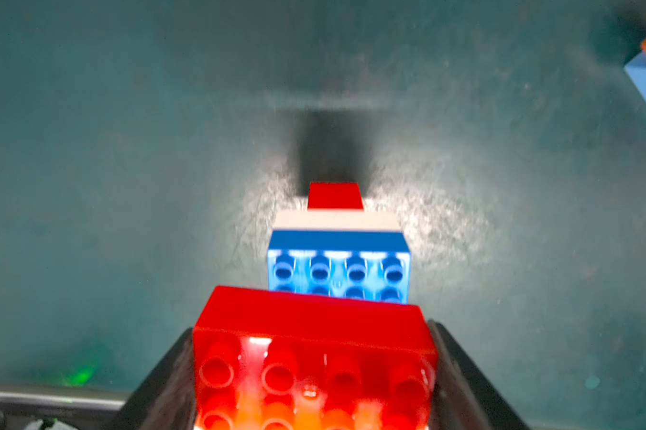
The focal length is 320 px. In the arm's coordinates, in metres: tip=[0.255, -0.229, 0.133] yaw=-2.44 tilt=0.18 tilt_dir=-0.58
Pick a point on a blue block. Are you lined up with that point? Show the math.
Blue block: pixel (336, 257)
Where the gripper would land: (308, 352)
Error right in the picture ≈ 0.010 m
Error up in the picture ≈ 0.005 m
Picture right, in the arm's axes = (cos(yaw), sin(yaw)) = (cos(-2.44), sin(-2.44)) = (-0.764, -0.645)
Picture up, in the arm's axes = (-sin(yaw), cos(yaw)) = (0.645, -0.764)
Move = error right × picture right + error up × picture up = 0.010 × (-0.764, -0.645) + 0.005 × (0.645, -0.764) = (-0.004, -0.010) m
Goal = tip + move = (0.255, -0.229) + (-0.004, -0.010) = (0.251, -0.239) m
Distance to move = √((-0.004)² + (-0.010)²) = 0.011 m
Lined up (within 0.02 m)? 0.011 < 0.02, so yes
